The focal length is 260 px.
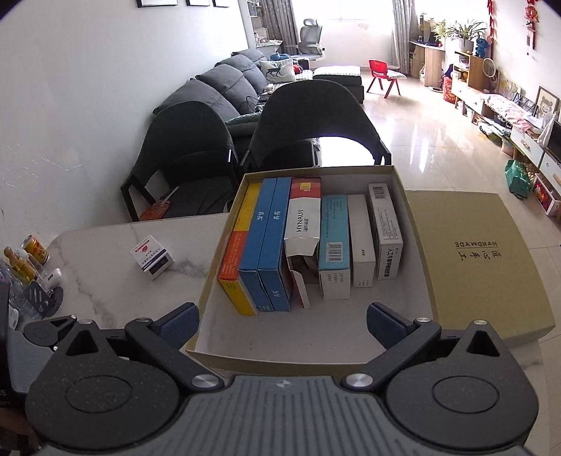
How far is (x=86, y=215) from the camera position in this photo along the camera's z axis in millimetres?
765

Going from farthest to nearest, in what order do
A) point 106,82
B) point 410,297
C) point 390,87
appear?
point 390,87
point 106,82
point 410,297

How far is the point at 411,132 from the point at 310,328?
2434 millimetres

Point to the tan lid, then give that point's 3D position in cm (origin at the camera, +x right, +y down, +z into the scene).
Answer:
[480,267], at (29.1, 3.5, 30.6)

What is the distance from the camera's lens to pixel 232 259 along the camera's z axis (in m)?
0.314

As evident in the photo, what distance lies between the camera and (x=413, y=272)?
0.293 m

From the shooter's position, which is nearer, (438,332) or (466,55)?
(438,332)

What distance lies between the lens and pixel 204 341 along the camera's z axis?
26.1cm

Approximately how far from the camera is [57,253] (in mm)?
555

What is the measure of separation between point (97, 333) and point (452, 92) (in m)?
3.742

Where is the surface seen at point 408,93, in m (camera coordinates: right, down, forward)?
(1.701, -2.028, 2.862)

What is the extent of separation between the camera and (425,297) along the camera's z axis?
242mm

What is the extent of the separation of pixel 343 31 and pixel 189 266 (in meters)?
4.447

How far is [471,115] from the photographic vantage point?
7.082ft

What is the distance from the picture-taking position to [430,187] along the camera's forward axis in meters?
1.577

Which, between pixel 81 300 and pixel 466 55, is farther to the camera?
pixel 466 55

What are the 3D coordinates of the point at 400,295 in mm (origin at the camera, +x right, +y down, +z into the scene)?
(167, 75, 341)

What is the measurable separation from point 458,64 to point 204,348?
3.595 meters
